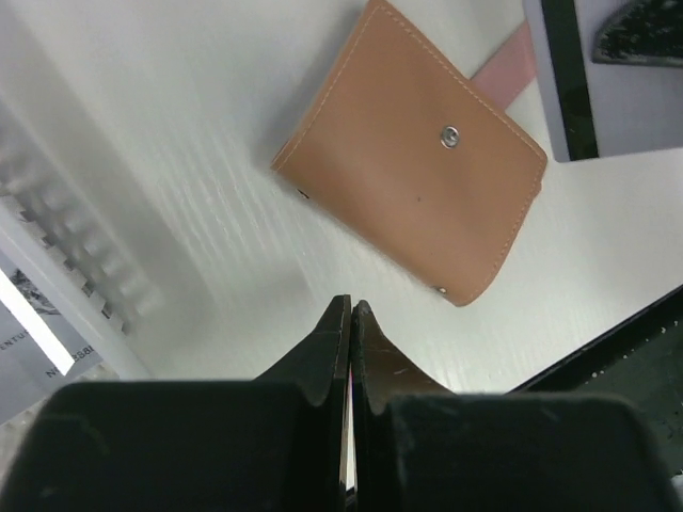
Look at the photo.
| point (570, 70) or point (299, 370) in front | point (299, 370) |
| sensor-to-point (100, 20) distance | 13.2 centimetres |
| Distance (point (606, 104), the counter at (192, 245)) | 17.7 centimetres |
